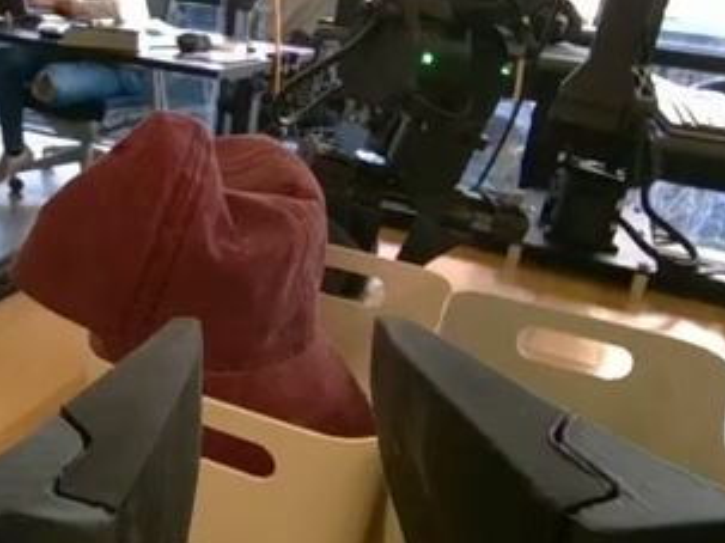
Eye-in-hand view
What is the depth value of the spot at pixel (10, 92)? In centimetres, please. Tell me briefly.
Around 261.7cm.
From the camera's point of view, is the spot at pixel (434, 190) more than 100cm away?
no
The spot at pixel (448, 316) vs the spot at pixel (515, 429): is the first one farther from the camera?
yes
How long would a straight line from the spot at pixel (652, 448) to the spot at pixel (434, 190) be? In centimetres, please. Tell me briefly.
They're about 24.0cm apart.
In terms of distance from the camera, does the spot at pixel (652, 448) exceed the spot at pixel (142, 355)?
yes
Straight-line distance, the spot at pixel (515, 429) to the spot at pixel (142, 355)? In centimetres, please. Tell me briefly.
It's about 4.2cm.
